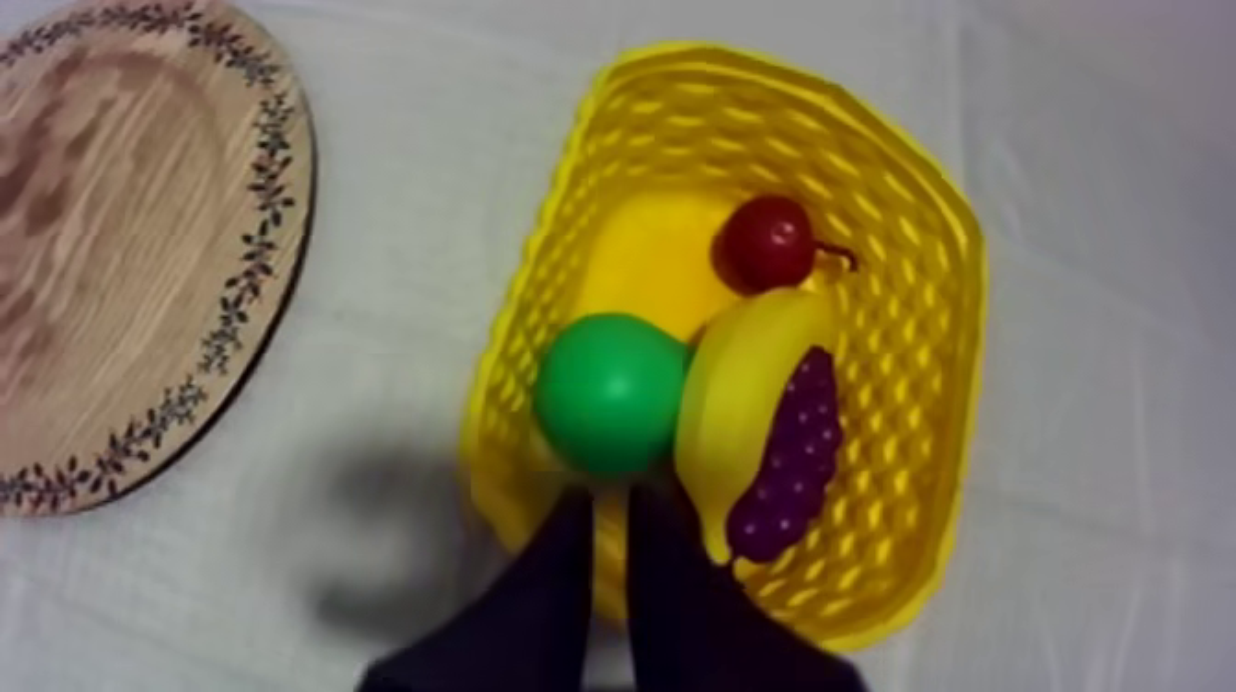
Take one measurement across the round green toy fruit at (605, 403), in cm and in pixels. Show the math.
True size ≈ 6.2 cm
Edges: (592, 473), (623, 316)
Size in pixels = √((623 − 592)² + (473 − 316)²) = 160 px
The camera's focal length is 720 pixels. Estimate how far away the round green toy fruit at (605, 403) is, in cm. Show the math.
Distance from the camera = focal length × true size ÷ size in pixels = 720 × 6.2 ÷ 160 = 27.9 cm
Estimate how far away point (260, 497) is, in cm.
27.3
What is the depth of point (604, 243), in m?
0.335
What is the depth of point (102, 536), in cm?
24.9
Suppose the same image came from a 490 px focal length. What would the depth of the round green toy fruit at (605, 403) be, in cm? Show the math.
Distance from the camera = focal length × true size ÷ size in pixels = 490 × 6.2 ÷ 160 = 19.0 cm
